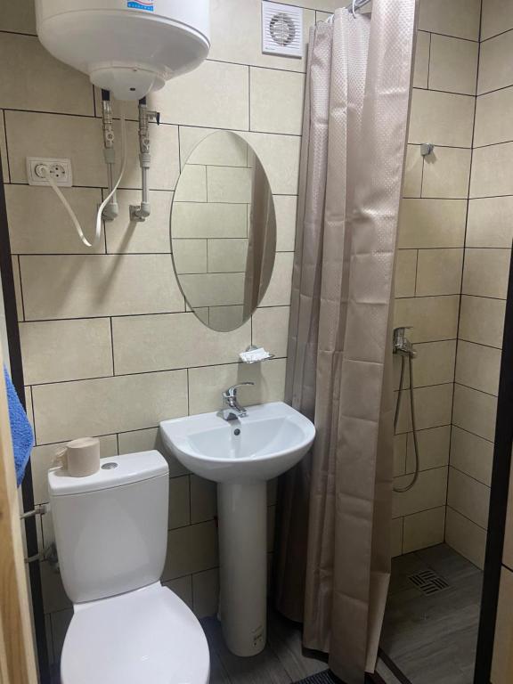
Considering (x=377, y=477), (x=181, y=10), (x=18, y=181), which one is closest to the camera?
(x=181, y=10)

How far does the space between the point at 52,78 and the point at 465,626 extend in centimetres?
250

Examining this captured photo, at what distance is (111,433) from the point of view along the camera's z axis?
72.3 inches

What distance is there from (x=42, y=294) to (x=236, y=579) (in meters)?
1.22

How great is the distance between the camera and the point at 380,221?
161 centimetres

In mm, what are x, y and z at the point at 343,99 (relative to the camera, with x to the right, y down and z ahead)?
(289, -807, 1713)

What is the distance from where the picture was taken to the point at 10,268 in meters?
1.57

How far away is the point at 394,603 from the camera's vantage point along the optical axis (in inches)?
88.4

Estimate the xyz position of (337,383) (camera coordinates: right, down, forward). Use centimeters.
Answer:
(29, 15, 183)

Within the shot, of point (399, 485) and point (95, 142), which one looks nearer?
point (95, 142)

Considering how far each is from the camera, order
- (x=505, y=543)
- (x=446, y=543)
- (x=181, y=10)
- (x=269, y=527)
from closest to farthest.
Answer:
(x=505, y=543)
(x=181, y=10)
(x=269, y=527)
(x=446, y=543)

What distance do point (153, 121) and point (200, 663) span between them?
1.63 m

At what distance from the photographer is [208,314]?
6.31 ft

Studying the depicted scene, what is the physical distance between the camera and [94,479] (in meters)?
1.58

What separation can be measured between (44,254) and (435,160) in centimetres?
165

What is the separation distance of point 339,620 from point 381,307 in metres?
1.14

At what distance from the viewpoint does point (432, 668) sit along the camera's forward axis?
1.91m

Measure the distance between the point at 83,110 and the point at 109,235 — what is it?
38 cm

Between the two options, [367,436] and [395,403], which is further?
[395,403]

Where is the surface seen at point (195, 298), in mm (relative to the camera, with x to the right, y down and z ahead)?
(-224, -158, 1887)

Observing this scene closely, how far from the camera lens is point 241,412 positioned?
75.6 inches

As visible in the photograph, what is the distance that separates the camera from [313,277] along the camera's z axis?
6.24ft

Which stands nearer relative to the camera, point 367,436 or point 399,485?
point 367,436
